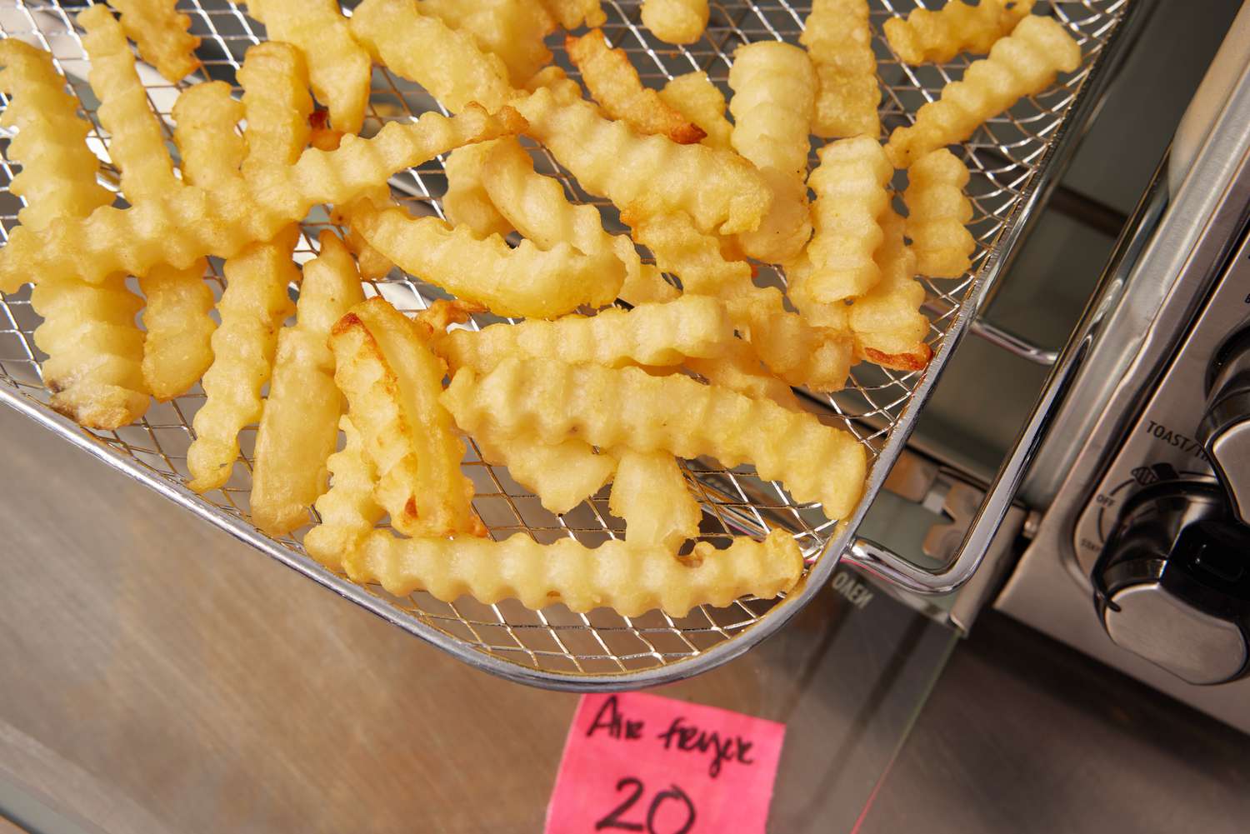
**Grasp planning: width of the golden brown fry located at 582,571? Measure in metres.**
Approx. 0.014 metres.

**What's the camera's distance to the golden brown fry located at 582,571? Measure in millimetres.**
Approx. 287 millimetres.

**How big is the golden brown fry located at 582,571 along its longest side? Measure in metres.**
Approx. 0.093 metres.

